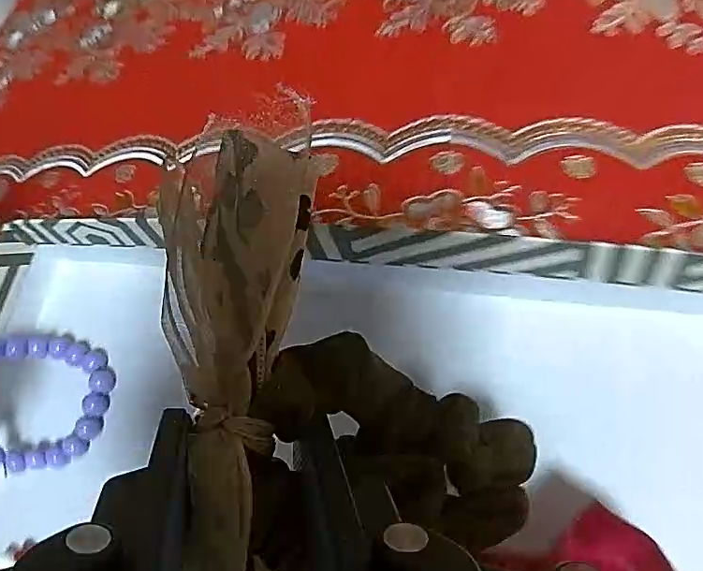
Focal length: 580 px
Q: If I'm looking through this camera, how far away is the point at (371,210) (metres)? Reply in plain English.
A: The z-distance from the camera to the point at (371,210) is 0.215m.
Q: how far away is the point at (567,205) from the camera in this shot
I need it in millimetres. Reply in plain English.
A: From the viewpoint of this photo, the point at (567,205) is 197mm away.
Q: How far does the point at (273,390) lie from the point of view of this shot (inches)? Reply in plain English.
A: The distance from the camera to the point at (273,390) is 4.7in.
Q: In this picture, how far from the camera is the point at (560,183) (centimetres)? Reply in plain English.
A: The point at (560,183) appears at a camera distance of 20.1cm.
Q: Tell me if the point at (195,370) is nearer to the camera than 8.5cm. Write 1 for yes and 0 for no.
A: 0
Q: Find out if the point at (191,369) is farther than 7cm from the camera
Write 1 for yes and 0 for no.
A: 1
